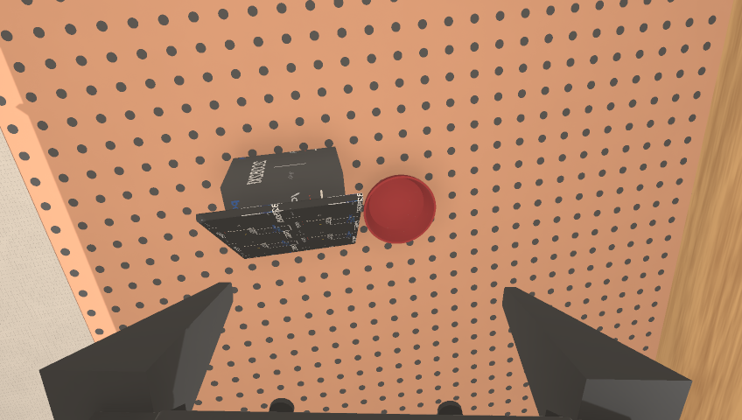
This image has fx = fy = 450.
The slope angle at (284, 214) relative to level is 51 degrees.
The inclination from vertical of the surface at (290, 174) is 0 degrees.
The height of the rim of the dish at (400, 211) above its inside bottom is 1.9cm.
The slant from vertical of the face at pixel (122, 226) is 90 degrees.
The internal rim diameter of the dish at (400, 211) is 7.4cm.
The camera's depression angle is 65 degrees.
